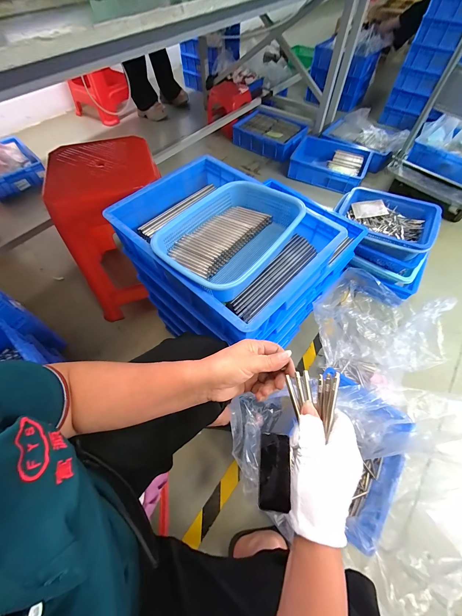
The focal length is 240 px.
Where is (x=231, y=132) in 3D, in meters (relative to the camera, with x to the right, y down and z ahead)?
(0.006, -1.084, 1.502)

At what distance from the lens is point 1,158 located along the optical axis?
47.02 inches

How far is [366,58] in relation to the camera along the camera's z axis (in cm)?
167.3

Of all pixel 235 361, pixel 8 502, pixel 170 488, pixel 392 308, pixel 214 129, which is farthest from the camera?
pixel 214 129

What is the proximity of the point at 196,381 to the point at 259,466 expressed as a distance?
44.2 cm

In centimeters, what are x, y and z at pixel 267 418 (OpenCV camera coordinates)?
(10.9, 32.6, 71.5)

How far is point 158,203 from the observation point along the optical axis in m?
0.577

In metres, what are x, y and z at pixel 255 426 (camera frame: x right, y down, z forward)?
(0.066, 0.322, 0.661)

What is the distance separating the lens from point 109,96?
1.596m

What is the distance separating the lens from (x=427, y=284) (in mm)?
1012

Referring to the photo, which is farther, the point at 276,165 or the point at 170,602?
the point at 276,165

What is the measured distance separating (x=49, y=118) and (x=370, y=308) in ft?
7.838

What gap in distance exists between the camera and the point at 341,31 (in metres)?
1.225

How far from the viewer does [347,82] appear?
5.508ft

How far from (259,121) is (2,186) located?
148.4 cm

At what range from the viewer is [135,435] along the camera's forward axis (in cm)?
34.7

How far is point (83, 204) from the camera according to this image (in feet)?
1.935

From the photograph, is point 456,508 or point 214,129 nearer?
point 456,508

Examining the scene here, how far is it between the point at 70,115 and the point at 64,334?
1.788 metres

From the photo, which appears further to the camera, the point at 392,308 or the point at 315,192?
the point at 315,192

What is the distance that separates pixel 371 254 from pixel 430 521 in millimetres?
720

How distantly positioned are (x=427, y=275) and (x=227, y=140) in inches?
52.68

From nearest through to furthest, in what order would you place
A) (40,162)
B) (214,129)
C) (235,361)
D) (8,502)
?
(8,502) → (235,361) → (40,162) → (214,129)
